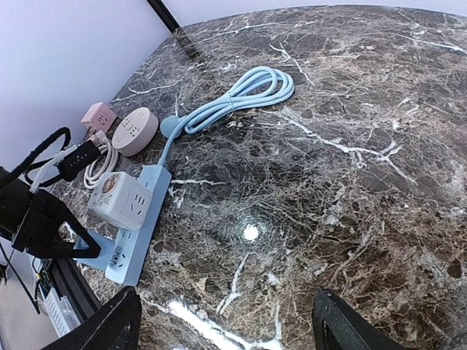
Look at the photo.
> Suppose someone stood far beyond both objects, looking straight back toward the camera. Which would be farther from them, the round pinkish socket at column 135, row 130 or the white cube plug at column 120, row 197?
the white cube plug
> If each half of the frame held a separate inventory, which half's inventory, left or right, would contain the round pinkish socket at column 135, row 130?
left
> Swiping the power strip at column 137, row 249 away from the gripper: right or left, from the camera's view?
left
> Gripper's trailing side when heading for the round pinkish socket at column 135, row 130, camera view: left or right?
right
